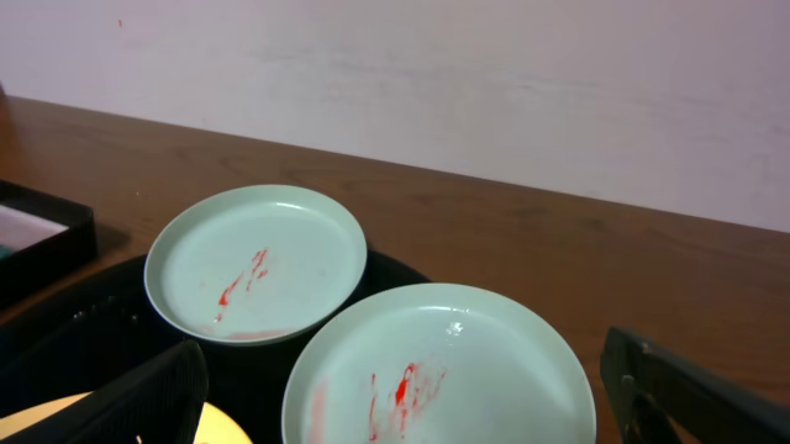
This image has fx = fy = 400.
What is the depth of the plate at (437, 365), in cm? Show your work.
Real span ≈ 18.3 cm
Edge pixels: (296, 363), (579, 363)
Span in the image = 579 - 296 = 283 px
Depth = focal length * real span / span in the image = 400 * 18.3 / 283 = 25.9 cm
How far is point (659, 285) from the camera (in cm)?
40.4
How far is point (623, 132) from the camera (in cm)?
51.8
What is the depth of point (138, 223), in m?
0.437
